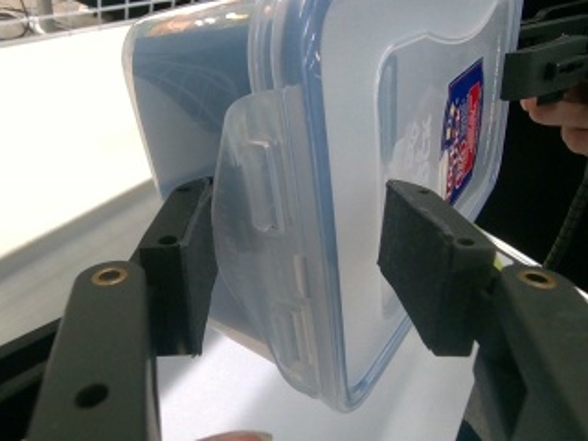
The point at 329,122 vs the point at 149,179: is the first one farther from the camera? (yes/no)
no
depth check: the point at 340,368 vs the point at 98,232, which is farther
the point at 98,232
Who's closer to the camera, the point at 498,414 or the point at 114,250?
the point at 498,414
